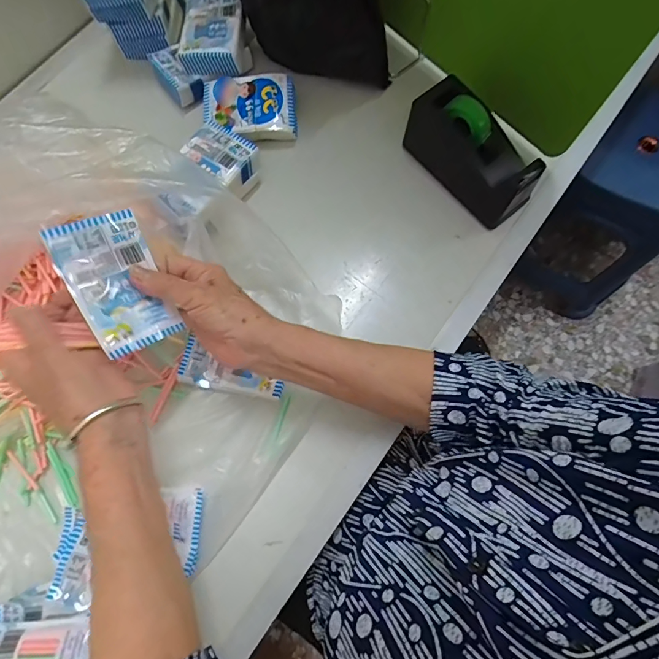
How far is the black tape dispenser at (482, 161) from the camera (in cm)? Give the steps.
Opposite edges: (416, 98), (524, 204)
True size: about 16.5 cm
Size in pixels = sqrt((524 - 416)^2 + (204 - 98)^2) = 151 px
Focal length: about 410 px
Depth = focal length * true size / size in pixels = 410 * 16.5 / 151 = 44.8 cm
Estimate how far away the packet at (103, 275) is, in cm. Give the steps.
Opposite edges: (84, 218), (143, 349)
True size: about 11.2 cm
Size in pixels = sqrt((143 - 84)^2 + (349 - 218)^2) = 144 px
Depth = focal length * true size / size in pixels = 410 * 11.2 / 144 = 31.9 cm
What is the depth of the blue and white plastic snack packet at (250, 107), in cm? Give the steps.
Opposite edges: (203, 107), (295, 107)
True size: about 10.9 cm
Size in pixels = 295 - 203 = 92 px
Depth = focal length * true size / size in pixels = 410 * 10.9 / 92 = 48.6 cm
